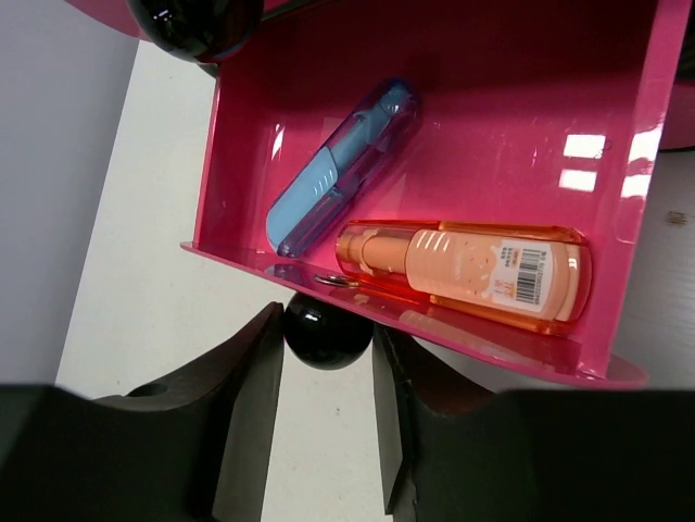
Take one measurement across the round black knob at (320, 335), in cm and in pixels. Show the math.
Physical size ≈ 2.7 cm
Edge pixels: (283, 321), (362, 351)
Size in pixels = √((362 − 283)² + (351 − 321)²) = 85 px
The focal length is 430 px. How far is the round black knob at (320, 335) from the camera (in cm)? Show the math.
Distance = focal length × physical size ÷ size in pixels = 430 × 2.7 ÷ 85 = 13.7 cm
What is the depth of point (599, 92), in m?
0.106
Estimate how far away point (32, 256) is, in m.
0.650
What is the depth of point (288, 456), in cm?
27.0
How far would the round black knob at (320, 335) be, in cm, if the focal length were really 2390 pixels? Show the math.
Distance = focal length × physical size ÷ size in pixels = 2390 × 2.7 ÷ 85 = 75.9 cm
